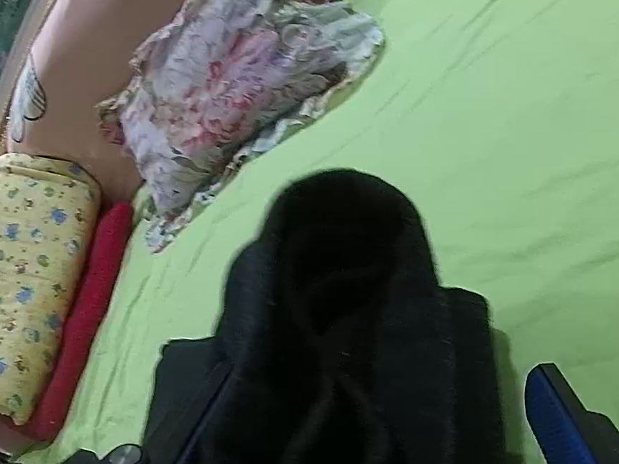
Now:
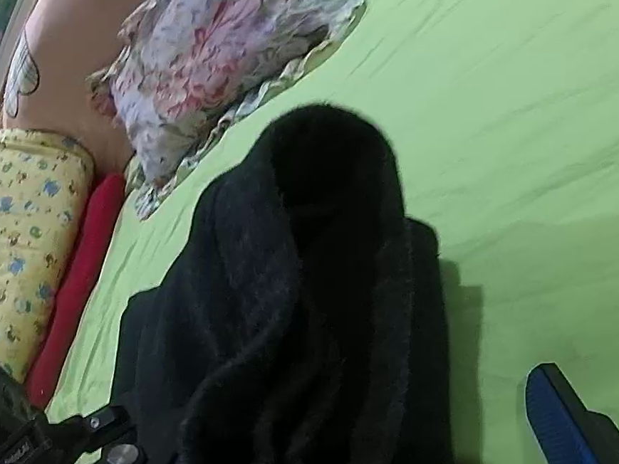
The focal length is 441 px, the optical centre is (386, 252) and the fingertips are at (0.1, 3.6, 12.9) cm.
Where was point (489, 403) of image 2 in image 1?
[534, 463]
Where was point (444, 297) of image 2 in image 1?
[495, 365]
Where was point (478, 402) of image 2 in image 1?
[521, 459]
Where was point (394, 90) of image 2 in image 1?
[422, 138]
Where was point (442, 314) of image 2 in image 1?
[494, 382]
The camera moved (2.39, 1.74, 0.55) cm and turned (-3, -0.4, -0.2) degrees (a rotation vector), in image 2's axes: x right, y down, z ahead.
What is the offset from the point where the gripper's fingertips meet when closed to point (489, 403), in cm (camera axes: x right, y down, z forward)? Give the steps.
Match in image 1: (534, 463)
Lens distortion: too large to triangulate
Depth ≈ 12.2 cm
Right of the camera ≈ 3.0 cm
Down from the camera ≈ 4.4 cm
From the fingertips = (right, down, depth) − fingertips = (3.0, 4.4, 12.2) − (0.1, 3.6, 12.9) = (2.9, 0.8, -0.7) cm
Would closing now pinch that exact spot? maybe
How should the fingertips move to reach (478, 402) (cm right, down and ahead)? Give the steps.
Match in image 1: (521, 459)
Lens distortion: too large to triangulate
Depth ≈ 12.4 cm
Right of the camera ≈ 2.7 cm
Down from the camera ≈ 4.5 cm
From the fingertips = (right, down, depth) − fingertips = (2.7, 4.5, 12.4) − (0.1, 3.6, 12.9) = (2.6, 0.9, -0.5) cm
Would closing now pinch that exact spot? maybe
